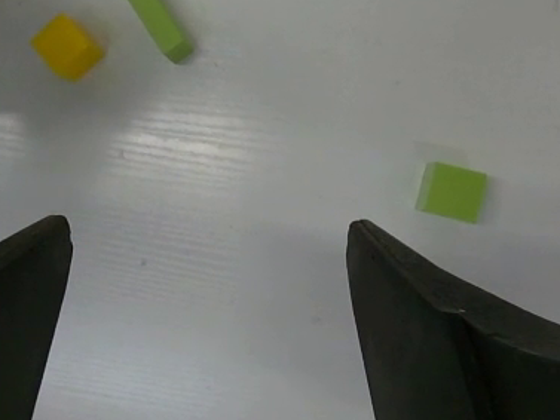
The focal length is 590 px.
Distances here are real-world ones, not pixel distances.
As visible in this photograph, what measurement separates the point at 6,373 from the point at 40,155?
0.243 m

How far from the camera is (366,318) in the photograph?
0.432 ft

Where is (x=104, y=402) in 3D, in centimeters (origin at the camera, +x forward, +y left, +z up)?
(33.1, 9.9, -10.9)

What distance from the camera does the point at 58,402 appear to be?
333 mm

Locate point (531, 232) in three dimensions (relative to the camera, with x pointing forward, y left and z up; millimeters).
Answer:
(312, -128, -11)

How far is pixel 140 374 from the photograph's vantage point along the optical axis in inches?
12.95

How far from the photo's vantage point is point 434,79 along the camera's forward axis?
310mm

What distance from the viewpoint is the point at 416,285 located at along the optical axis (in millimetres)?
102

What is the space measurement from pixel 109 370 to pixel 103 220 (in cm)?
8.5

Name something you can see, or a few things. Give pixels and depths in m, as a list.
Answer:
- yellow cube (64, 48): 0.297 m
- lime-green post (153, 14): 0.293 m
- small lime-green square block (452, 192): 0.290 m

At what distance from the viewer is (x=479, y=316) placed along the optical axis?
0.290ft

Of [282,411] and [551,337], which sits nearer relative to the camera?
[551,337]

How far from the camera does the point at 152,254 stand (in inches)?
12.78

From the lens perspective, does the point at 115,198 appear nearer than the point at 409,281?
No

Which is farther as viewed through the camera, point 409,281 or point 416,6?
point 416,6

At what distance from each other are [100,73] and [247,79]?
0.085 meters

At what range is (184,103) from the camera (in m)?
0.319

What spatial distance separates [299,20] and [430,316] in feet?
0.822
